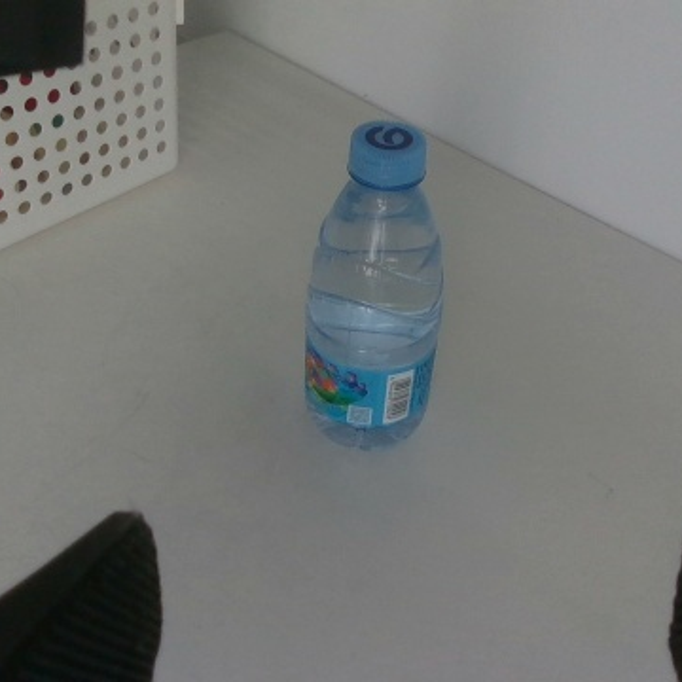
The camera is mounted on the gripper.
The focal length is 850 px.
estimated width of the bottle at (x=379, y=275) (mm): 60
